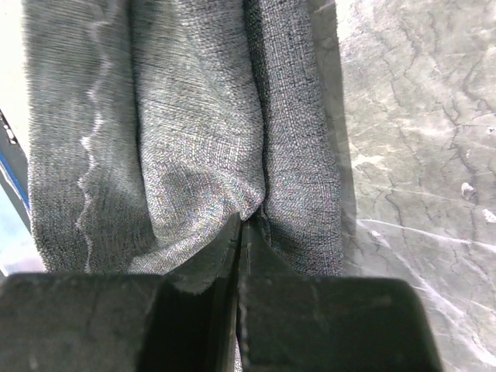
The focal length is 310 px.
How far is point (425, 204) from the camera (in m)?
0.10
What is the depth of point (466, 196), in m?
0.10
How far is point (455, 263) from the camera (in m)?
0.11
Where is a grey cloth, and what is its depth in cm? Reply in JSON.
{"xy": [176, 115], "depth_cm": 12.4}
